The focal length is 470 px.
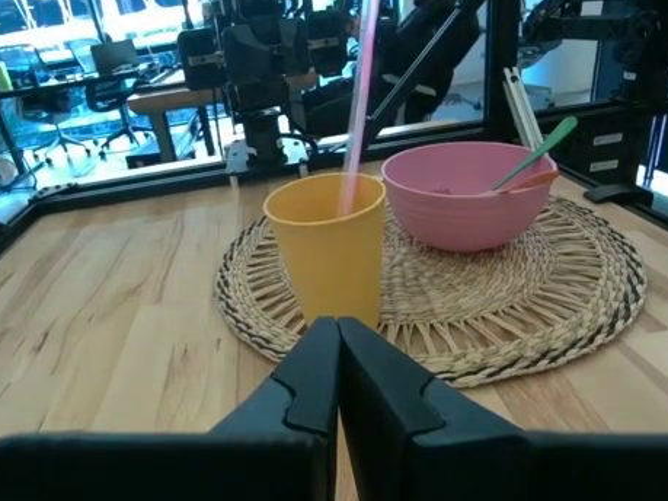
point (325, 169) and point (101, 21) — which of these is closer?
point (325, 169)

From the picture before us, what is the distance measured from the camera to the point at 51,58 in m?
3.983

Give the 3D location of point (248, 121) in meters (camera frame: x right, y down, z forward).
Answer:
(-0.129, -0.192, 0.698)

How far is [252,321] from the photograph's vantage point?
0.395m

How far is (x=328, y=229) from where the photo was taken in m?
0.294

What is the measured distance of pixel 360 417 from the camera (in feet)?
0.269

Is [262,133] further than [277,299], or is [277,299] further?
[262,133]

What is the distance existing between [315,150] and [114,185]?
1.120 feet

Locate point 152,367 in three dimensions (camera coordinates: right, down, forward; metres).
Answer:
(-0.144, 0.093, 0.360)

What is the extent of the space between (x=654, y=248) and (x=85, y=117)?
4.857 meters

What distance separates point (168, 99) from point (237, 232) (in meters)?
1.535

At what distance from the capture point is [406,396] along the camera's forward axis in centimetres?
6.9

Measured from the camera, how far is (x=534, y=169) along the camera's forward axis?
463 millimetres

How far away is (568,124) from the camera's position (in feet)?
1.488

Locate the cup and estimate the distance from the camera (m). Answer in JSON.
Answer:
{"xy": [329, 248], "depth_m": 0.303}

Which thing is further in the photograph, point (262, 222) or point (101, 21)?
point (101, 21)

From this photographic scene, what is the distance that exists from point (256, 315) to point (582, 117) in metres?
0.642

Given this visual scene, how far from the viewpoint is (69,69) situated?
4.041 meters
